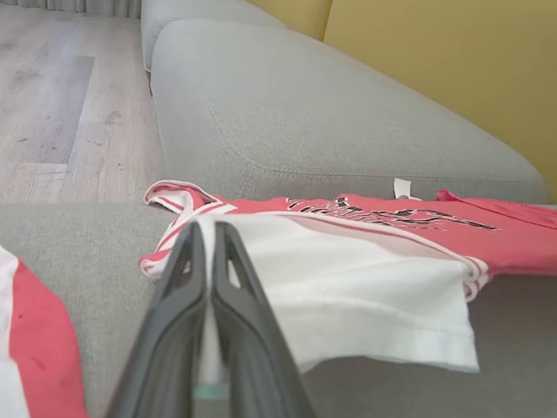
Which of the spot at pixel column 119, row 70 or the spot at pixel column 26, row 30 is the shorter distance from the camera? Reply in plain English. Answer: From the camera's viewpoint, the closer of the spot at pixel column 119, row 70 and the spot at pixel column 26, row 30 is the spot at pixel column 119, row 70.
Is the spot at pixel column 366, row 147 nearer to the point the photo was taken from than the spot at pixel column 436, row 16? (Y/N) Answer: Y
Depth ordering question: the spot at pixel column 382, row 109 in front of the spot at pixel column 2, row 142 relative to the camera? (Y/N) Answer: Y
What's the range from the camera to the spot at pixel column 156, row 159? Give it in mm. Reply in plain English. Answer: The spot at pixel column 156, row 159 sits 1192 mm from the camera.
